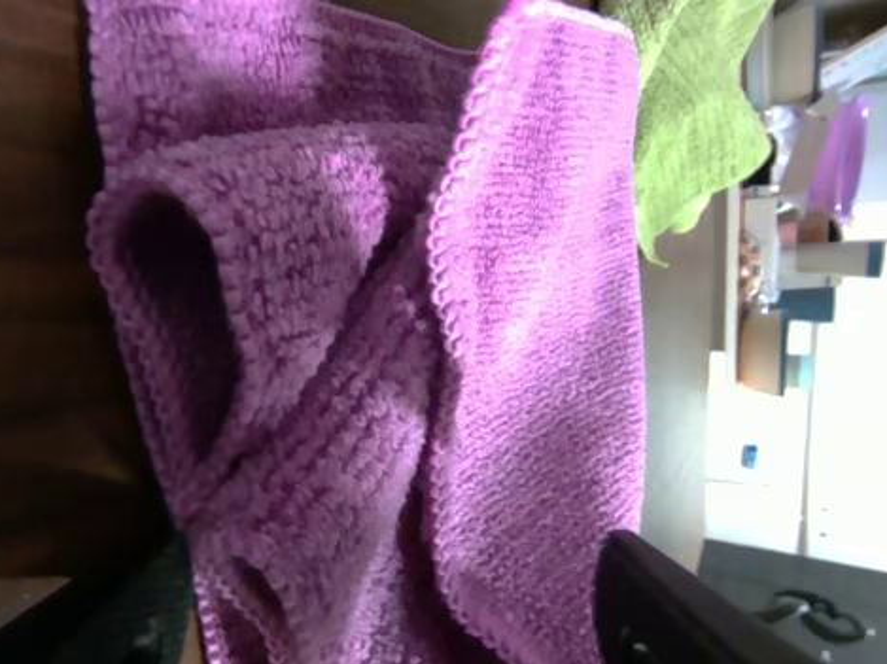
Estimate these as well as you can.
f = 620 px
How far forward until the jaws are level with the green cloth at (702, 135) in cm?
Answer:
31.3cm
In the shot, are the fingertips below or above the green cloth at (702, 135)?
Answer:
below
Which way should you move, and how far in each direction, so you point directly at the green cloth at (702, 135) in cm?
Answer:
19.0cm right / 2.2cm up
